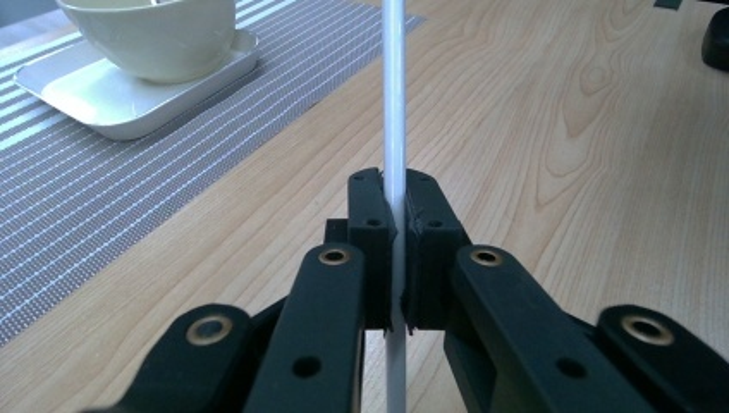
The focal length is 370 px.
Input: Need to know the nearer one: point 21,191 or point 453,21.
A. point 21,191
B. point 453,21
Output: A
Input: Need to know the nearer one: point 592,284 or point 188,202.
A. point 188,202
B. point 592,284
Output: B
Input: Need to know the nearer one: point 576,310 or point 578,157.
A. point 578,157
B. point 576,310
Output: B
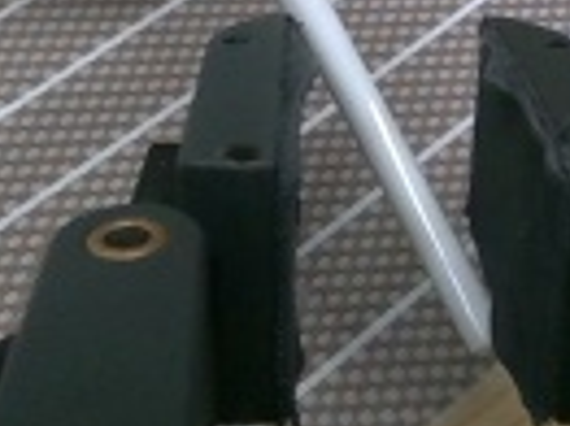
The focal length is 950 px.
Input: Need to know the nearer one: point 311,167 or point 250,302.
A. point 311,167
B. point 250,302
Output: B
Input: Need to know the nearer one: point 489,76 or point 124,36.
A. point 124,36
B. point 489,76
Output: B
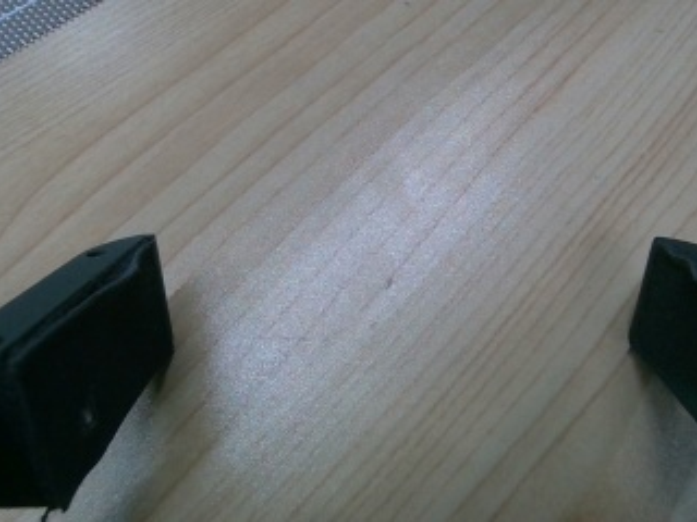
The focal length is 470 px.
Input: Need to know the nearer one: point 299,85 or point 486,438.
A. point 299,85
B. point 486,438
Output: B
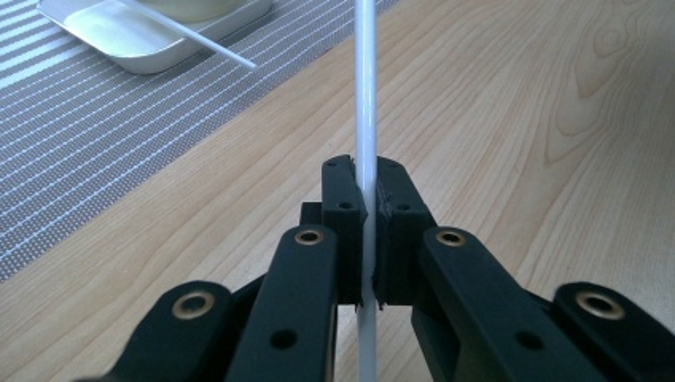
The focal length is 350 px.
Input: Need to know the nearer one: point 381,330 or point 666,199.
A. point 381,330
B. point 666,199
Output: A
